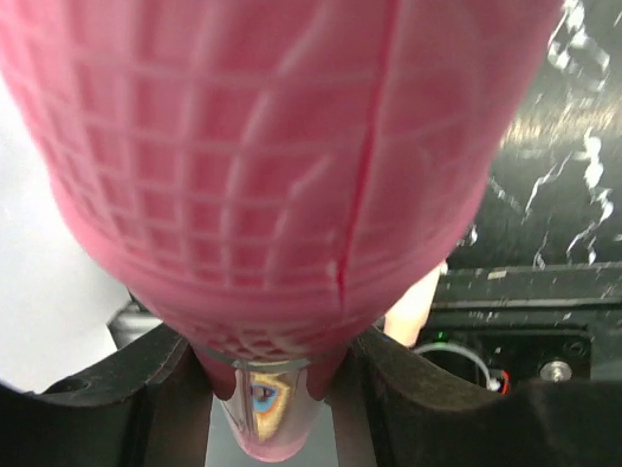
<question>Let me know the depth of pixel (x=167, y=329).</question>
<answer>101 millimeters.</answer>
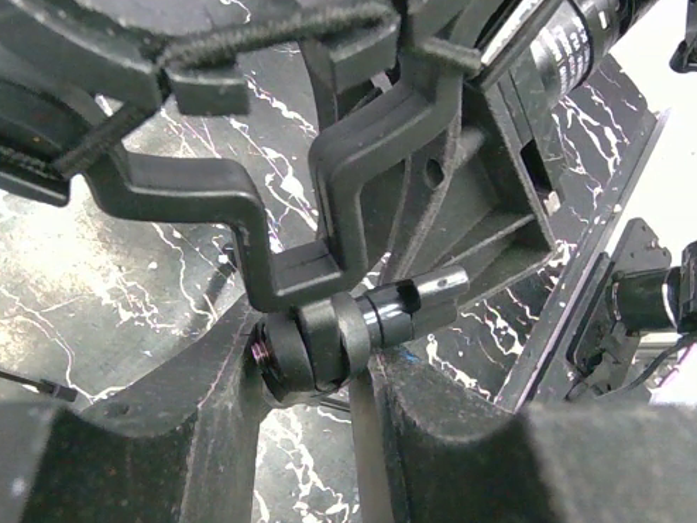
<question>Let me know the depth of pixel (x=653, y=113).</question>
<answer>697 millimeters.</answer>
